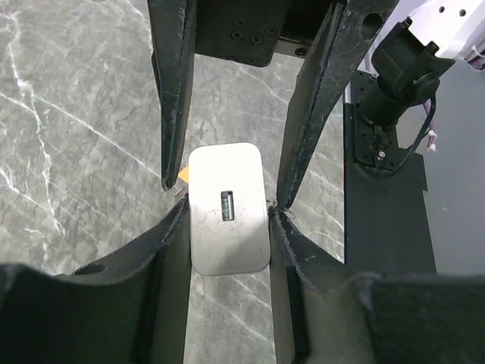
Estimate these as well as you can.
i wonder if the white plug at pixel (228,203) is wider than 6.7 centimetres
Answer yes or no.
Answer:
No.
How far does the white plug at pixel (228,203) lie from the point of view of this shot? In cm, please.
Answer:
13.7 centimetres.
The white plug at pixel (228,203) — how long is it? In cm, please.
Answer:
5.3 centimetres.
